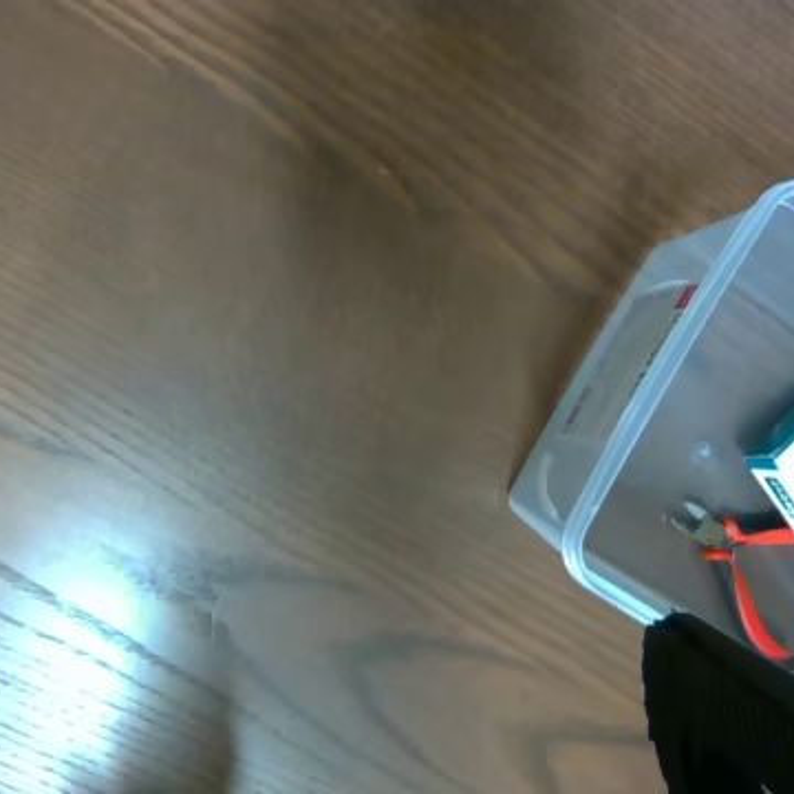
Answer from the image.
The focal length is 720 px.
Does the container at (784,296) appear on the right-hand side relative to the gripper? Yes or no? Yes
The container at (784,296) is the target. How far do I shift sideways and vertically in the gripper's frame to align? Right by 9.4 inches, then down by 1.8 inches
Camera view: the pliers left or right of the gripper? Right
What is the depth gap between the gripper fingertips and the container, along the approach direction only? 11.7 inches
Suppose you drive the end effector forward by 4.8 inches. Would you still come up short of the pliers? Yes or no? Yes
